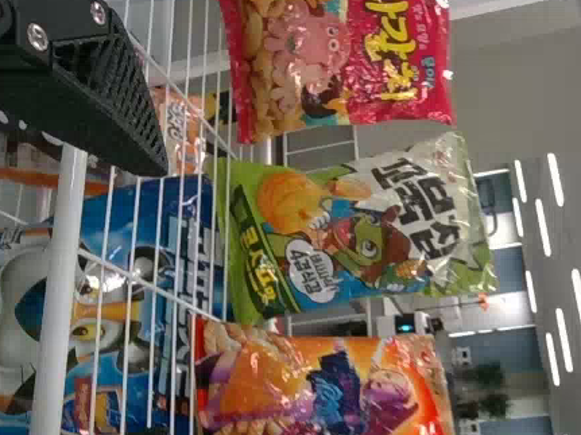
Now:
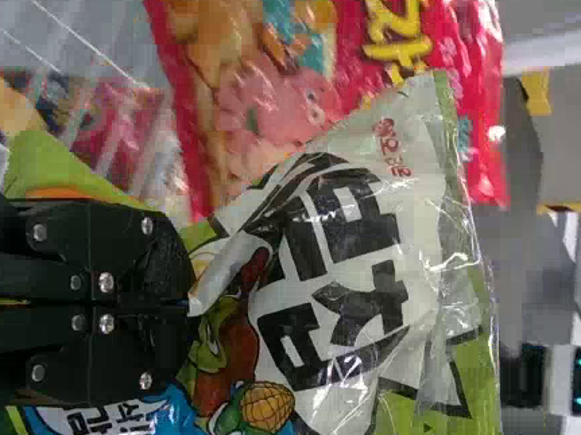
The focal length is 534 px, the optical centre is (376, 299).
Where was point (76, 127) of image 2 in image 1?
hidden
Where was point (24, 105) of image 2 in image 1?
hidden
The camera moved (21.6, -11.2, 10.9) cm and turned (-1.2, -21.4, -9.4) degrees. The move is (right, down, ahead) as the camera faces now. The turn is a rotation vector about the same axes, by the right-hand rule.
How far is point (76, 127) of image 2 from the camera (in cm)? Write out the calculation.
Match in image 1: hidden, so can't triangulate
Estimated depth ≈ 42.7 cm
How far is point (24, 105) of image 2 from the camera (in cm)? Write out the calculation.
Match in image 1: hidden, so can't triangulate
Estimated depth ≈ 41.2 cm
